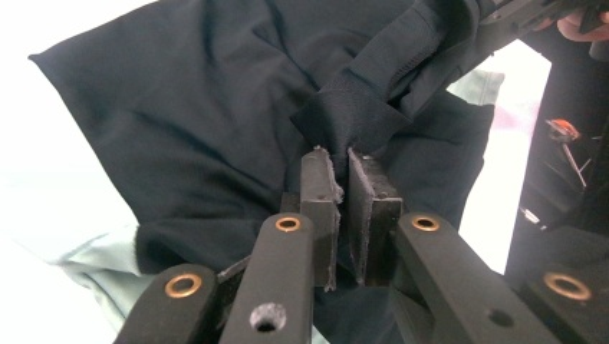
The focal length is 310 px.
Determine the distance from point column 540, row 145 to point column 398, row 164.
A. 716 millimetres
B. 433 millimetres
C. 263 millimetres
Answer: A
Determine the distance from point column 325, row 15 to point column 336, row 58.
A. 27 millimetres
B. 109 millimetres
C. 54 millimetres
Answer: C
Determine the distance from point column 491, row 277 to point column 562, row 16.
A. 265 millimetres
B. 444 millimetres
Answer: A
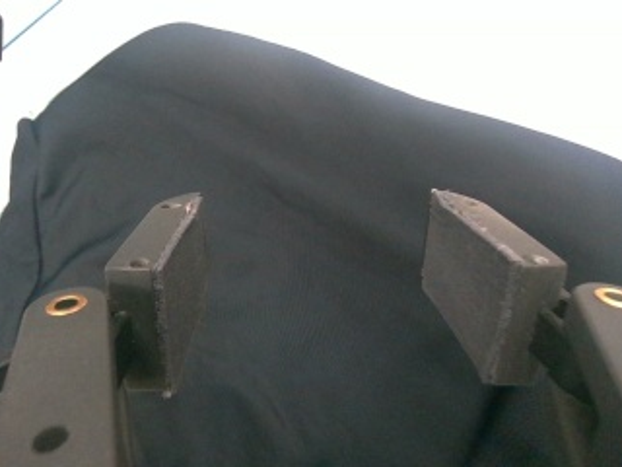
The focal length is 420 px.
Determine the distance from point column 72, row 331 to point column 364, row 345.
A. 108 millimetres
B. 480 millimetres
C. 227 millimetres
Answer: A
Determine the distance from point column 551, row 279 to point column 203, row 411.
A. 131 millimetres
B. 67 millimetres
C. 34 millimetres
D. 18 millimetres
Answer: A
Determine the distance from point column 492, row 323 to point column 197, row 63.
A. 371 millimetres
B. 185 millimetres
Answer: B
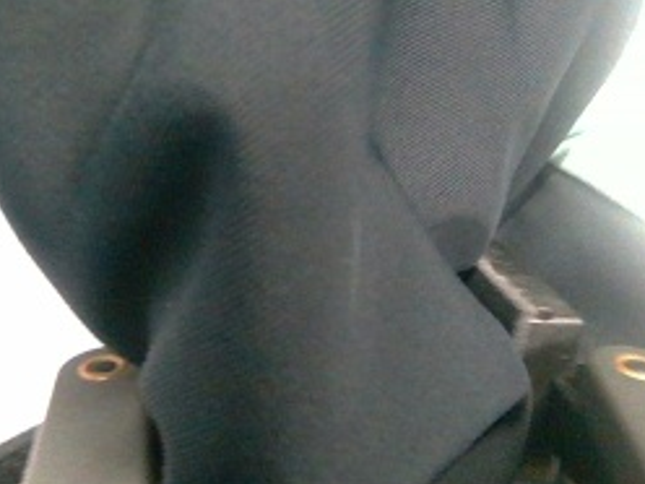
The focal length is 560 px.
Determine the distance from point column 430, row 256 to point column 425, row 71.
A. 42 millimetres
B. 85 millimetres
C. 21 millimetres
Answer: C
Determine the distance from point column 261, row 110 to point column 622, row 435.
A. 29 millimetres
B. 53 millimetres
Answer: B
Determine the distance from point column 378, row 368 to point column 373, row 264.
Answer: 11 millimetres.
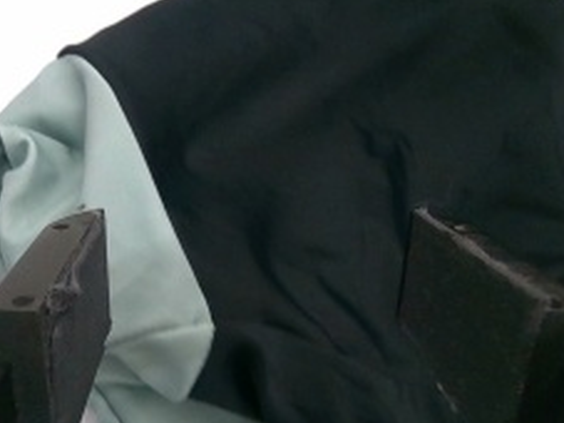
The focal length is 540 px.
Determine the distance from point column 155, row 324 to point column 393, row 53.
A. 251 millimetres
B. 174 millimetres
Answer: B
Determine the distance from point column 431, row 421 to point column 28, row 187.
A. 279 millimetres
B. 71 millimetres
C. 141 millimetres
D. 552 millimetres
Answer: C
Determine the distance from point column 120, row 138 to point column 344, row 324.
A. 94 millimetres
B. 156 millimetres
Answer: A
